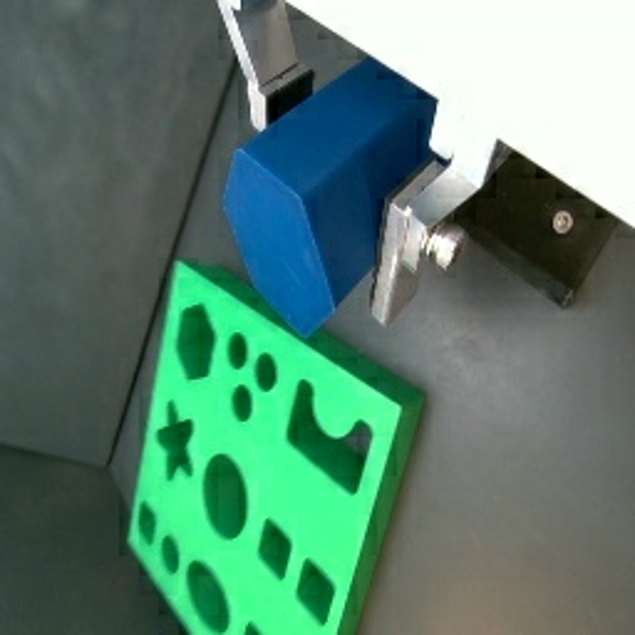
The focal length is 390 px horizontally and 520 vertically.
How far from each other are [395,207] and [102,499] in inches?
19.78

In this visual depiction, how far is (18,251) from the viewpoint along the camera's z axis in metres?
0.40

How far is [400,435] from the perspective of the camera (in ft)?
0.83

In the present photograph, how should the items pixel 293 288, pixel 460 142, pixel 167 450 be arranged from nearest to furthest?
pixel 460 142
pixel 293 288
pixel 167 450

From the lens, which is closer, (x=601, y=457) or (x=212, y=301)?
(x=601, y=457)

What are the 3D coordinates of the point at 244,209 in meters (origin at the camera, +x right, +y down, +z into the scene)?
(-0.023, -0.028, 0.133)

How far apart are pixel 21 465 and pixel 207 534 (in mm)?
296

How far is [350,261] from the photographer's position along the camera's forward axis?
0.408ft

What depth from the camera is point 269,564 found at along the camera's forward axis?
11.73 inches

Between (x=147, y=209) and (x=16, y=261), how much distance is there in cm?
14.3

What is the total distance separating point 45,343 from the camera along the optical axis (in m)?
0.44

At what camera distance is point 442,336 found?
0.890 feet

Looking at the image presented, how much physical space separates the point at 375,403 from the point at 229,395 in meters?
0.13

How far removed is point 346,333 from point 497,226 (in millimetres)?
125

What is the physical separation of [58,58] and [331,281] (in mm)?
371

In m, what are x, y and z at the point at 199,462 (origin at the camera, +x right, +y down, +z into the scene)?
(-0.096, 0.093, 0.337)

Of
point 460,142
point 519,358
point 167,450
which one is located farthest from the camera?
point 167,450

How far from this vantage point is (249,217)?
0.434 ft

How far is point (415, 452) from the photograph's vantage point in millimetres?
282

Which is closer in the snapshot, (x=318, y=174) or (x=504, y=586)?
(x=318, y=174)

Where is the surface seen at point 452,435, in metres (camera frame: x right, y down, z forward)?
(0.098, 0.060, 0.267)

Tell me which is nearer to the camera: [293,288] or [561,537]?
[293,288]

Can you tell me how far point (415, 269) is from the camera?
116mm
